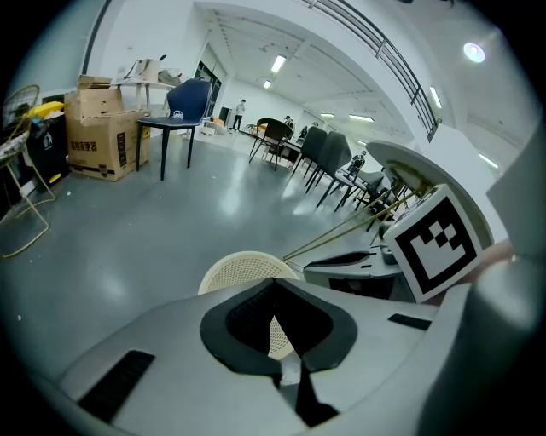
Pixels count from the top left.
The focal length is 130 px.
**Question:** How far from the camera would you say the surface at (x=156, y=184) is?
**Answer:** Around 30.1 in

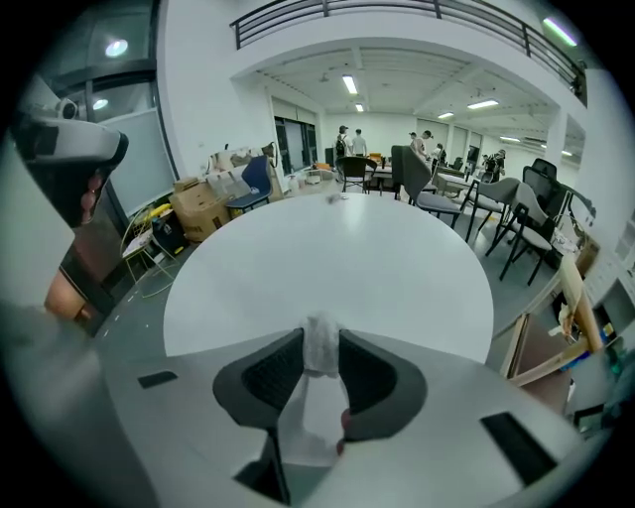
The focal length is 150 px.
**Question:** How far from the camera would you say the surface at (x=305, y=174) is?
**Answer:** Around 184.7 in

